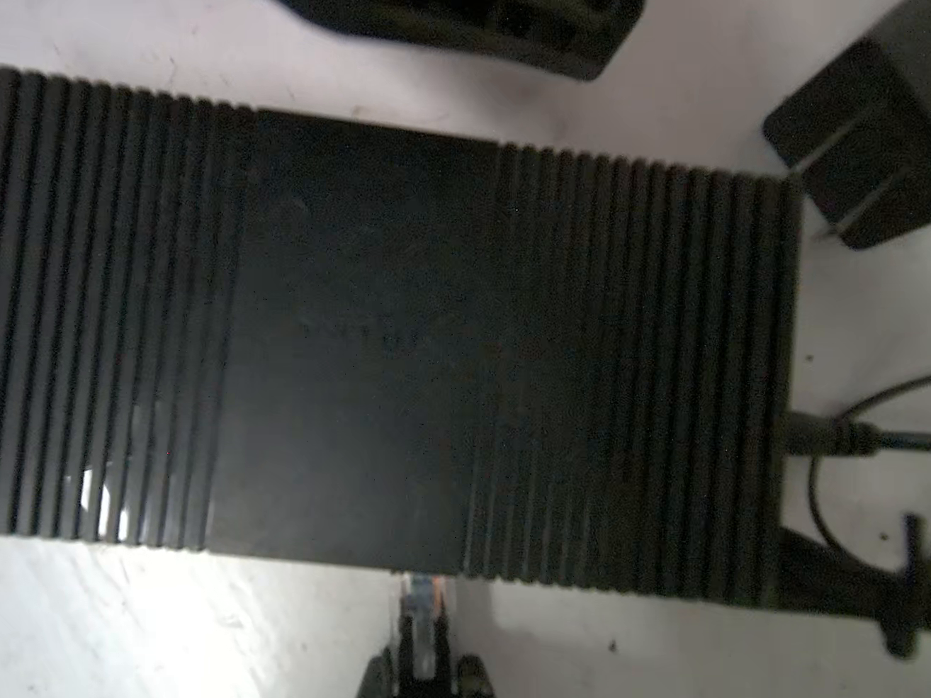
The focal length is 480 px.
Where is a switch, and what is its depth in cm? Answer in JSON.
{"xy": [337, 327], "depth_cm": 7.5}
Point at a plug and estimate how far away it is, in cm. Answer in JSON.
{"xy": [422, 621], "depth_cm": 8.7}
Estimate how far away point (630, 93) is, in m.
0.105
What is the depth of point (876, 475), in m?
0.105
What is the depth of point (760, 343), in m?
0.077
